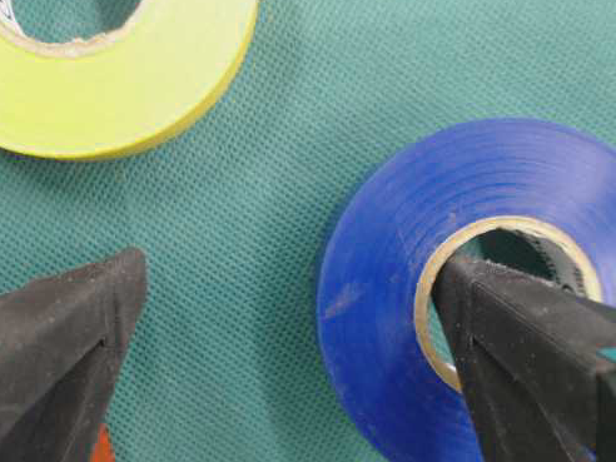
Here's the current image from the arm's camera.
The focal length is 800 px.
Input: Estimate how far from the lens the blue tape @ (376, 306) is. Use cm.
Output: approx. 15 cm
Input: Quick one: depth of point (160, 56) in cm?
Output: approx. 15 cm
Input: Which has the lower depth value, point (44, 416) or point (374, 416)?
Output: point (44, 416)
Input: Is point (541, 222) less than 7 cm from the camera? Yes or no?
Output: no
